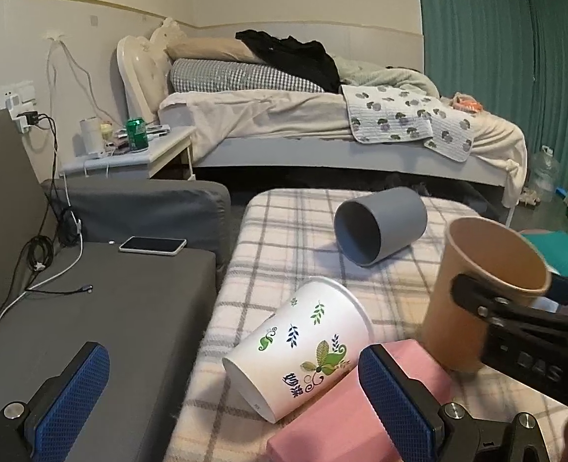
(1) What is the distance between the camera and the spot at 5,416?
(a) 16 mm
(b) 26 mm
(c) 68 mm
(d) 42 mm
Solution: (d) 42 mm
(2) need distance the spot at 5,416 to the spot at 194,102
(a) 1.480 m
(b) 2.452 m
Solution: (a) 1.480 m
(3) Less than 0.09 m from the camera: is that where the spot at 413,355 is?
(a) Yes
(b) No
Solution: (b) No
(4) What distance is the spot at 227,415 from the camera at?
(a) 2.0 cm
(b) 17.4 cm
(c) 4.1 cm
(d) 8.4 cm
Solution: (b) 17.4 cm
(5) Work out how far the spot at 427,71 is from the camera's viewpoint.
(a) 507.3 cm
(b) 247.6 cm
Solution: (b) 247.6 cm
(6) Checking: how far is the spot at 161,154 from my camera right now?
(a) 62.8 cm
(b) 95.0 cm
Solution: (b) 95.0 cm
